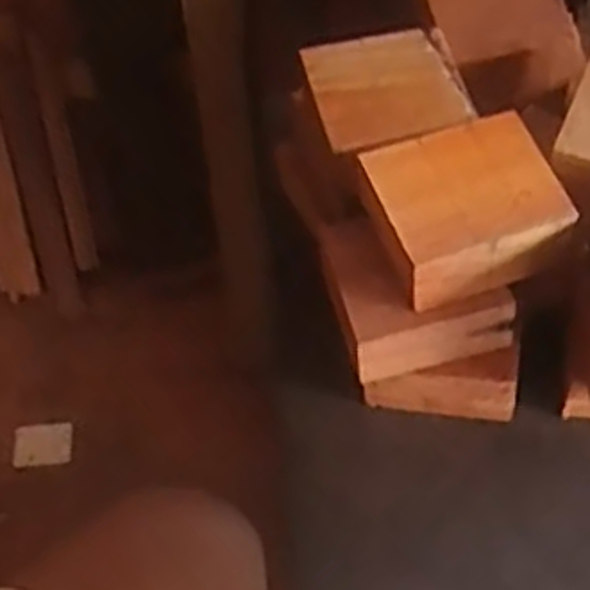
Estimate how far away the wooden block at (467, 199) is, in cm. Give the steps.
Endpoints: (379, 239), (559, 181)
Physical size ~ 6.8 cm
Size in the image = sqrt((559 - 379)**2 + (239 - 181)**2) = 189 px
Focal length ~ 1060 px
Depth = focal length * physical size / size in the image = 1060 * 6.8 / 189 = 38.1 cm
